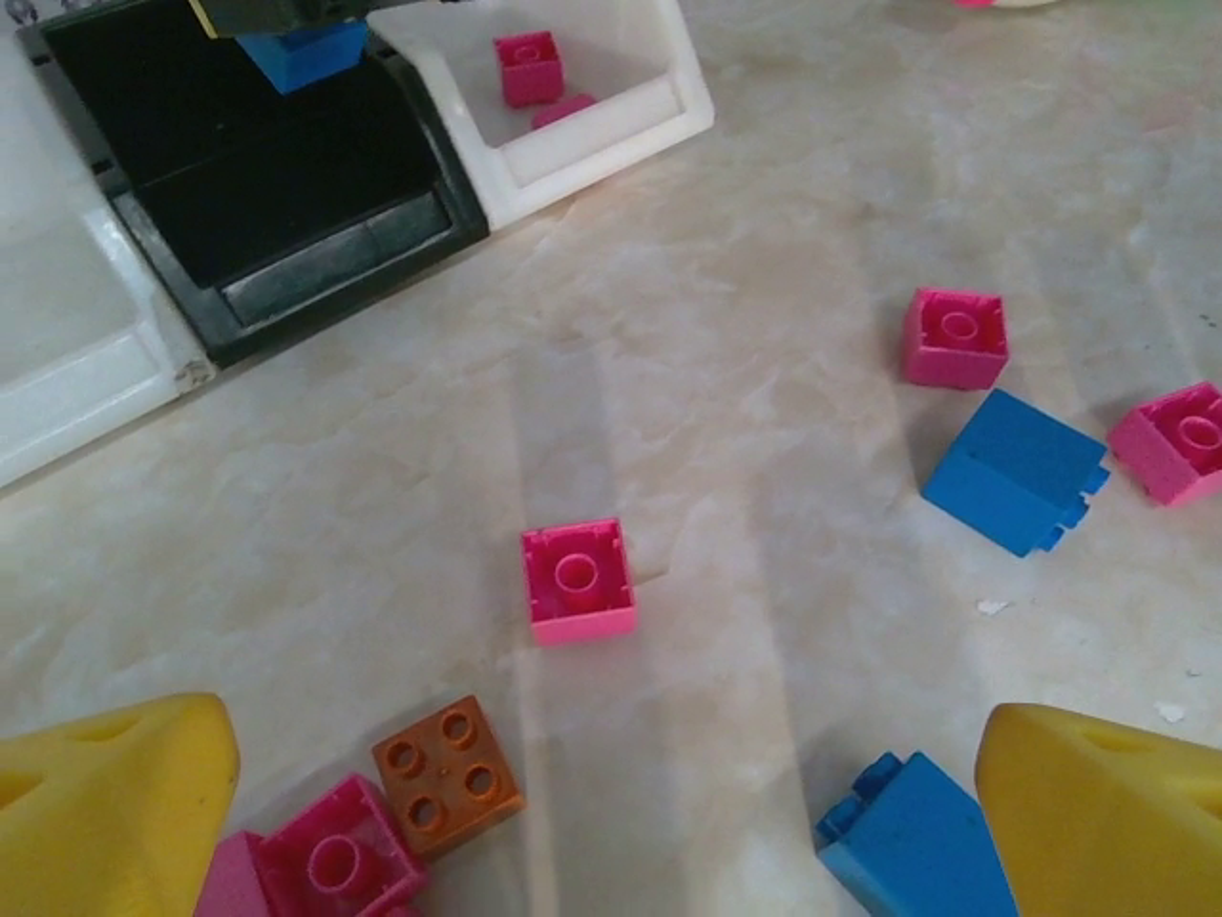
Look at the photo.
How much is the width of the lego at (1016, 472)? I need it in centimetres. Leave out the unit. 4.3
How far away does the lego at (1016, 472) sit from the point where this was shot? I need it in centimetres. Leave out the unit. 23.1
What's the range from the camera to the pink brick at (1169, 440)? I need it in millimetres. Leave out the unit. 251
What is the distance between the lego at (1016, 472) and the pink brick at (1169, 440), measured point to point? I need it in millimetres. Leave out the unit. 68
